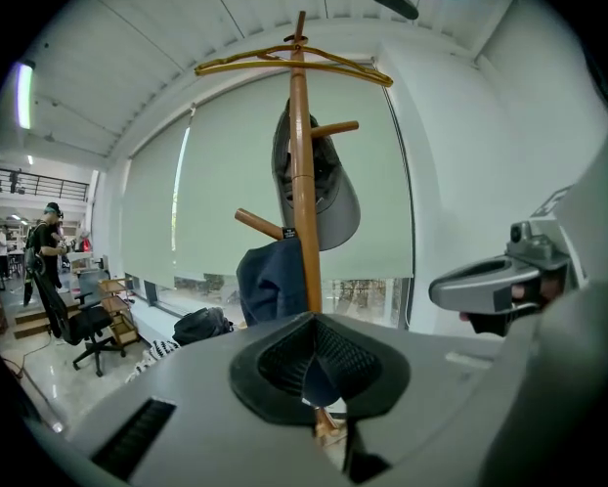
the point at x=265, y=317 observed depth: 6 inches
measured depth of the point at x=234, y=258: 35 inches
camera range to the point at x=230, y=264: 35 inches
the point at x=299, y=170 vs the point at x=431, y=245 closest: the point at x=299, y=170
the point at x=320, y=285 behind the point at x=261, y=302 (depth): 1 inch
